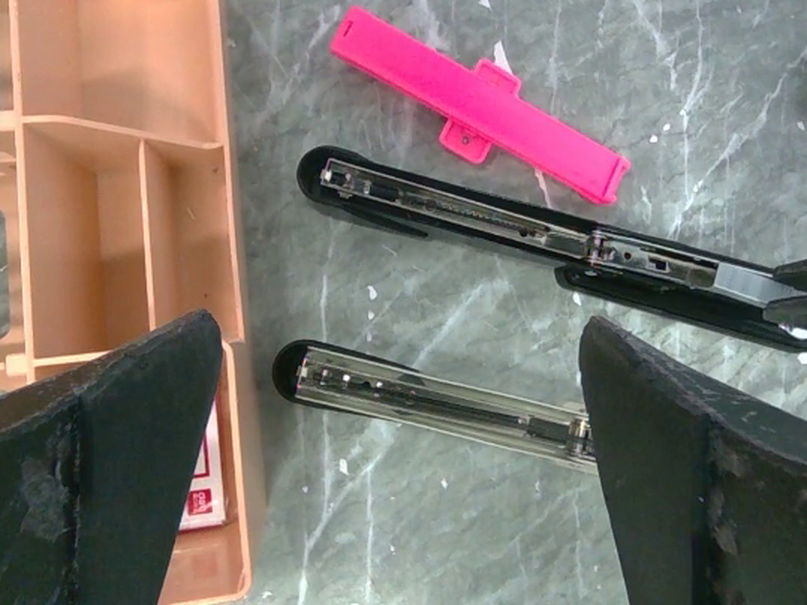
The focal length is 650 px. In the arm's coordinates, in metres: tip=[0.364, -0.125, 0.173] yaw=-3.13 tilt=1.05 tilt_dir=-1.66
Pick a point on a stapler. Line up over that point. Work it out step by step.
Stapler: pixel (494, 220)
Spot straight below the gripper: (350, 337)
Error right in the image: about 0.065 m
Error up in the image: about 0.055 m
Image right, in the arm's axes = (cos(yaw), sin(yaw)) = (cos(-3.13), sin(-3.13)) = (-1.000, -0.012)
Image up, in the arm's axes = (-sin(yaw), cos(yaw)) = (0.012, -1.000)
Move = error right * image right + error up * image up = 0.065 * (-1.000, -0.012) + 0.055 * (0.012, -1.000) = (-0.064, -0.056) m
New position = tip + move = (0.364, -0.125) + (-0.064, -0.056) = (0.300, -0.181) m
Distance to move = sqrt((-0.064)^2 + (-0.056)^2) = 0.085 m
Lined up before the move (within 0.02 m)? 0.085 >= 0.02, so no
